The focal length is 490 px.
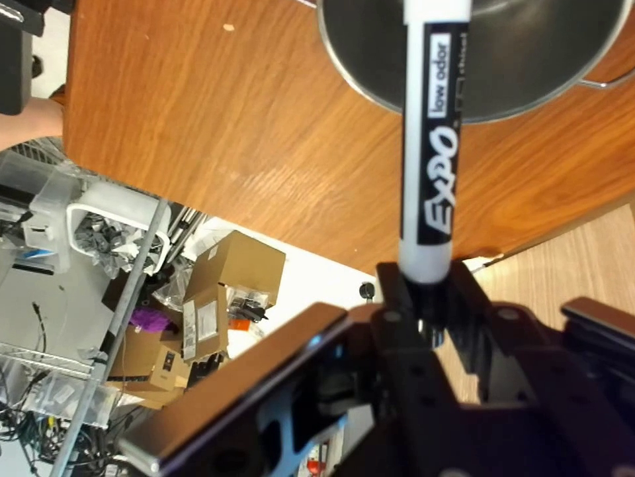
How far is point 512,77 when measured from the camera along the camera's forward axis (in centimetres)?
19.2

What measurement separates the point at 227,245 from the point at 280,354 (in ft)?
5.296

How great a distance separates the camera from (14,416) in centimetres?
126.4

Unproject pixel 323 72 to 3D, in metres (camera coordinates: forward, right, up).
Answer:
(0.273, 0.004, 0.093)

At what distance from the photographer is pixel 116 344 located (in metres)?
1.327

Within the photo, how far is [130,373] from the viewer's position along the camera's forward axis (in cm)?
276.6

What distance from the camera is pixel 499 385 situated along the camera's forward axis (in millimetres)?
111

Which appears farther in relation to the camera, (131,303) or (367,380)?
(131,303)

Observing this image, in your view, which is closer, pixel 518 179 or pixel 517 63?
pixel 517 63

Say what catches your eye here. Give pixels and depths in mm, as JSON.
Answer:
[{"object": "marker", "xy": [436, 145], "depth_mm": 135}, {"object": "pot", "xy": [520, 63], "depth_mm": 193}]

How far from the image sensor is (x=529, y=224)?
1.181 ft

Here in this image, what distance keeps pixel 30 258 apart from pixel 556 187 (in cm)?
173.7

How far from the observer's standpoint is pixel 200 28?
262 mm

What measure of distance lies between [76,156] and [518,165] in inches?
12.67

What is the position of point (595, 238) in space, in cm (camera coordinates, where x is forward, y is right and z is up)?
(32.6, 19.3, 0.0)

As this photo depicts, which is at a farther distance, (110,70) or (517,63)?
(110,70)

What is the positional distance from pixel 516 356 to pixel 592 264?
26.8 cm

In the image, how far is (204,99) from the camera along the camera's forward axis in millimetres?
306
